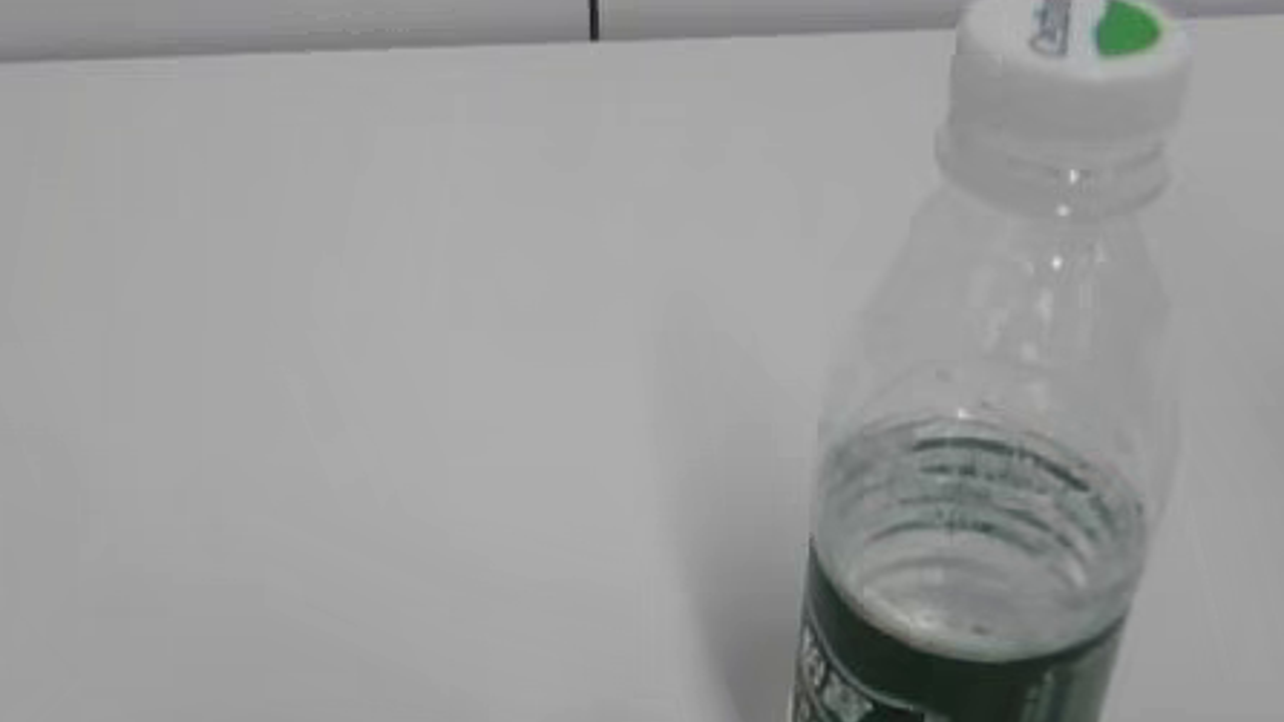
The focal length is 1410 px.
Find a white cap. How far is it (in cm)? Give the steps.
Position in the image: (1069, 73)
Edge pixels: (955, 62), (1180, 96)
Size in the image = √((1180 − 955)² + (96 − 62)²) = 228 px
Physical size ≈ 3.0 cm
Distance from the camera = focal length × physical size / size in the image = 1410 × 3.0 / 228 = 18.6 cm
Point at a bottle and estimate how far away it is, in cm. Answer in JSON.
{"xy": [1000, 404], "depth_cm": 21.2}
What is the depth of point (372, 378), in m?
0.391
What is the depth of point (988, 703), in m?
0.232
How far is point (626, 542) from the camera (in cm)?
34.7
